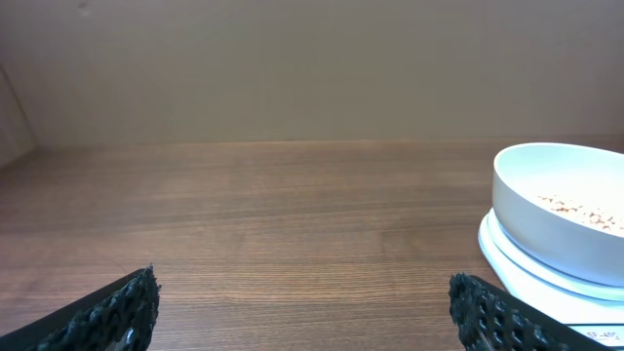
- the round white bowl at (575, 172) distance (gripper tips): 38 centimetres
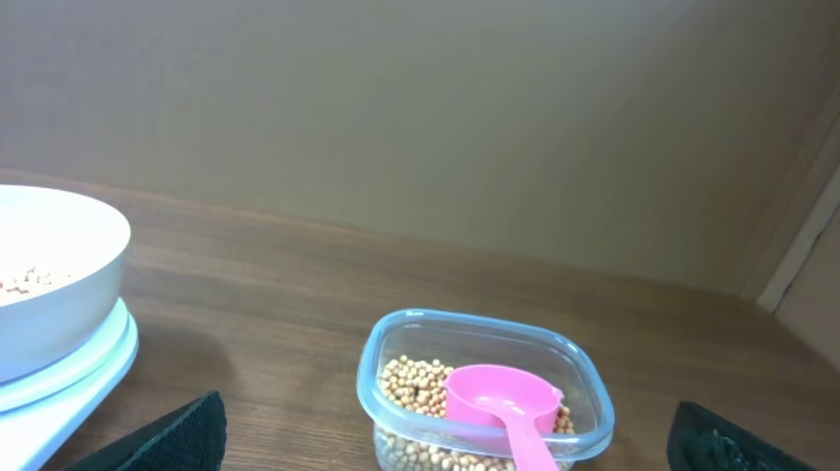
- the pink plastic scoop distance (gripper tips): 24 centimetres
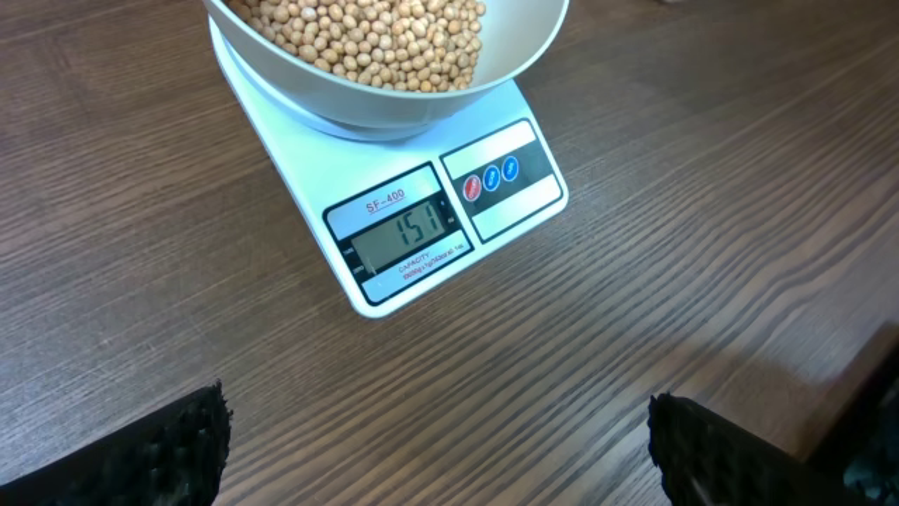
- the white scale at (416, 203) distance (gripper tips): 17 centimetres
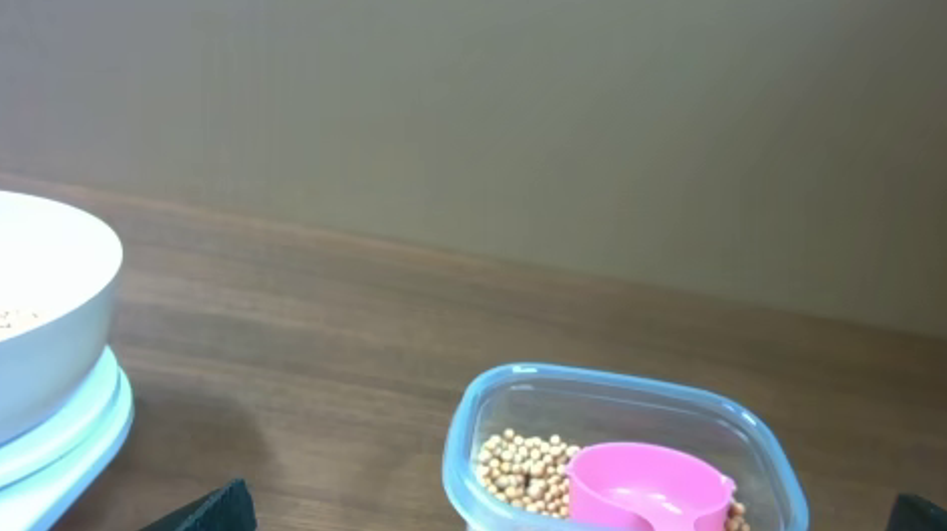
- the pink plastic scoop distance (gripper tips): 25 centimetres
